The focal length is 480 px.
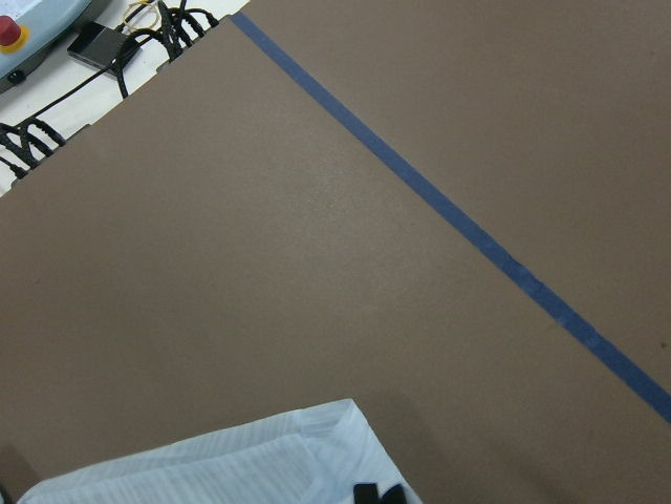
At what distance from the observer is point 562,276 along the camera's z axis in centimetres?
24.6

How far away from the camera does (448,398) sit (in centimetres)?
23.6

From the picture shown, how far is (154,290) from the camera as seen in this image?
0.29 m

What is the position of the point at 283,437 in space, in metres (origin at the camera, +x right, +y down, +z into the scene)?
(-0.026, 0.092, 0.239)

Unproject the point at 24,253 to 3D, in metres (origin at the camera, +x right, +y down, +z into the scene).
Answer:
(-0.204, 0.002, 0.316)

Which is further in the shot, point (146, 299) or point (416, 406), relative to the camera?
point (146, 299)

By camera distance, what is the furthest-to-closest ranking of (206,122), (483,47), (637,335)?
(206,122)
(483,47)
(637,335)

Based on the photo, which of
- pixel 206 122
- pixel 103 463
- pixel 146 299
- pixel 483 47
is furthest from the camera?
pixel 206 122

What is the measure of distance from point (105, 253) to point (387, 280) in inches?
7.03

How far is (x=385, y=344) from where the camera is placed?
251 mm

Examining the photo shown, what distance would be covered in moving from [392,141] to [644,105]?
142 mm

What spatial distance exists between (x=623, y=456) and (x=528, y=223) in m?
0.12

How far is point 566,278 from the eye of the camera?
0.806 ft

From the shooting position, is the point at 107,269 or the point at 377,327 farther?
the point at 107,269

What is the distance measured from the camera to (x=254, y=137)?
1.038 ft

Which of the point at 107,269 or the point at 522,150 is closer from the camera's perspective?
the point at 522,150

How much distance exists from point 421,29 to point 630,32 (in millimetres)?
126

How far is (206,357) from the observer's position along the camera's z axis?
0.27 metres

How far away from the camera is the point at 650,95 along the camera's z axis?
274 mm

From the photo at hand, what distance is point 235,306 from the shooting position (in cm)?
27.5

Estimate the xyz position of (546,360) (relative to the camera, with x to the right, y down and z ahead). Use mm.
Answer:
(101, 53, 233)

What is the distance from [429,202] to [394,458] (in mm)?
136

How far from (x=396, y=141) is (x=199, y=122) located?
136 millimetres
